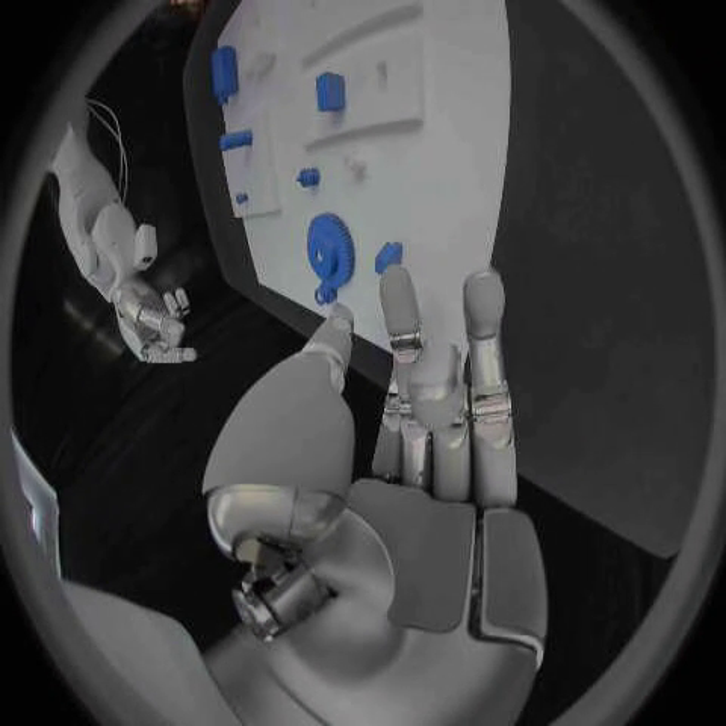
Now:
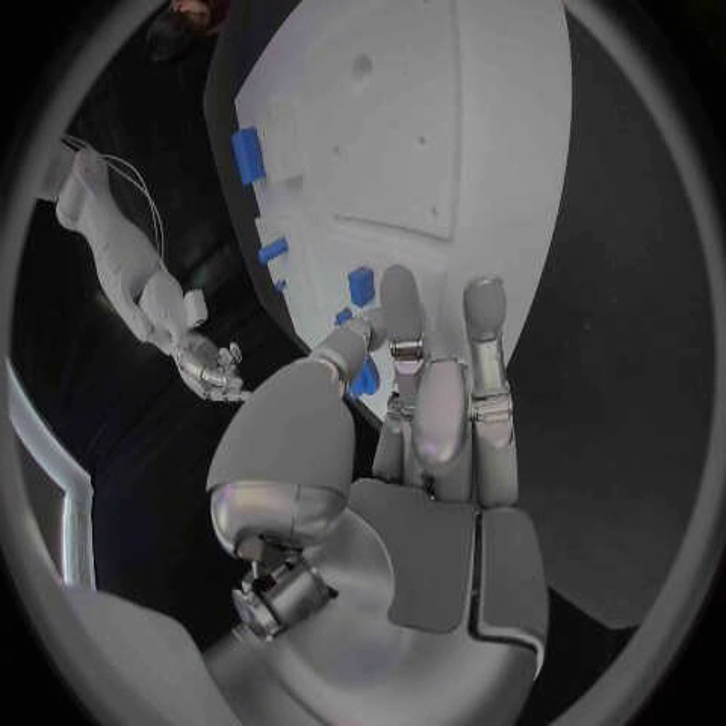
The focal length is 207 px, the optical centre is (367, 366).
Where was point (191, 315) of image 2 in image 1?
[139, 251]
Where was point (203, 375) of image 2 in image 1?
[140, 317]
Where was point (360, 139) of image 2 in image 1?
out of view
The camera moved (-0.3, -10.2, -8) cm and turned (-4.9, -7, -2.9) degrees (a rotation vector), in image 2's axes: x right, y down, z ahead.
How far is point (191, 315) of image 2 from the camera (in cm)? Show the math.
Same point in image 1: (139, 251)
Lens distortion: too large to triangulate
Depth by eye ≈ 28.0 cm
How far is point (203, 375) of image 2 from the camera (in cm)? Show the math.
Same point in image 1: (140, 317)
Lens distortion: too large to triangulate
Depth by eye ≈ 28.9 cm
